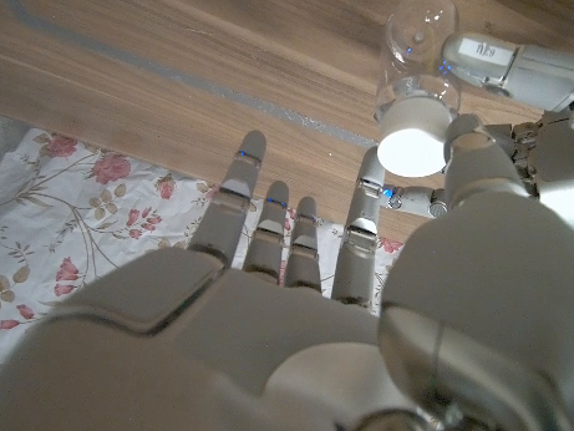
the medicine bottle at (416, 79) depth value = 15.1 centimeters
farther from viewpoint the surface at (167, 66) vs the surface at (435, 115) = The surface at (167, 66)
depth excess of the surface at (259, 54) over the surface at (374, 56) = 4.1 centimeters
